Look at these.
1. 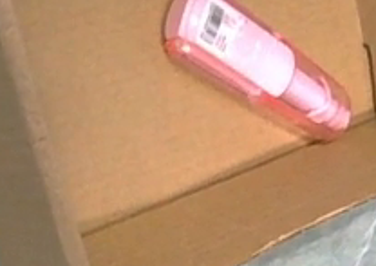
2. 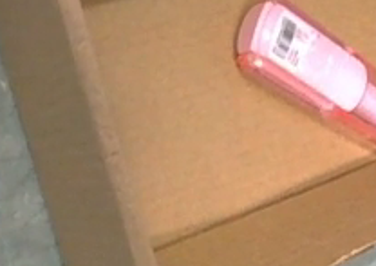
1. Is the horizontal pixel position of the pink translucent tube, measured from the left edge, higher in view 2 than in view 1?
yes
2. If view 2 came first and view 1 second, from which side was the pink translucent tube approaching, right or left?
right
